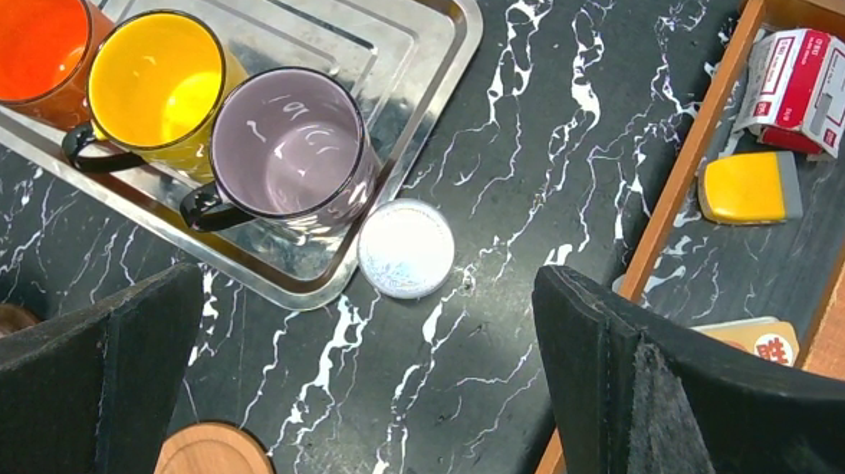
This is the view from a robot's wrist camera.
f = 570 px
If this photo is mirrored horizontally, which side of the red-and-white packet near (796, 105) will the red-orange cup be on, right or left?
right
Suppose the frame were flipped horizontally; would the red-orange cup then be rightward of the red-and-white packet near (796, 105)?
yes
